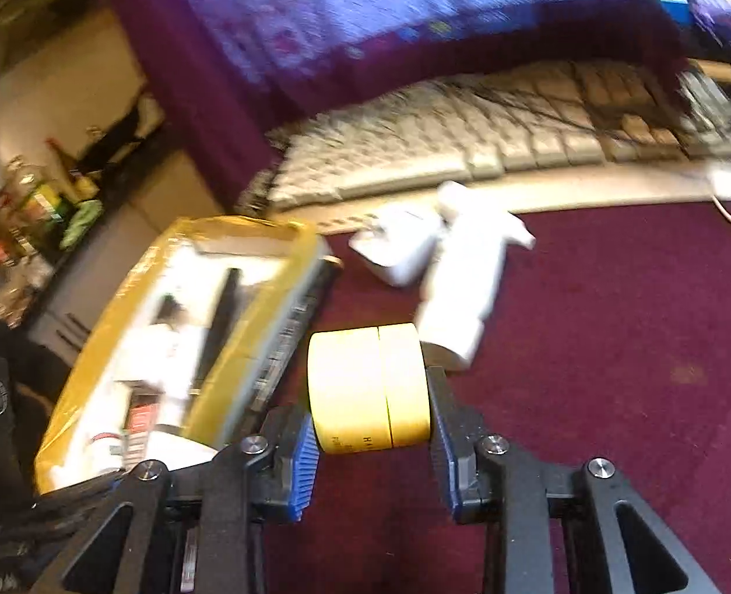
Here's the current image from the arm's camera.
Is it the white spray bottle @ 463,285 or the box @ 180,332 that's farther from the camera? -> My answer is the box.
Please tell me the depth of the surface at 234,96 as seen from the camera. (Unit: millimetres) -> It's roughly 297mm from the lens.
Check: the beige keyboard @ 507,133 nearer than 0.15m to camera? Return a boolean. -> false
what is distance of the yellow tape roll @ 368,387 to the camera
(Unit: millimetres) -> Its depth is about 95mm.
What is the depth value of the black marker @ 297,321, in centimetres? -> Maybe 22.3cm.
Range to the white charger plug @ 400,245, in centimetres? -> Its depth is about 20.9cm.
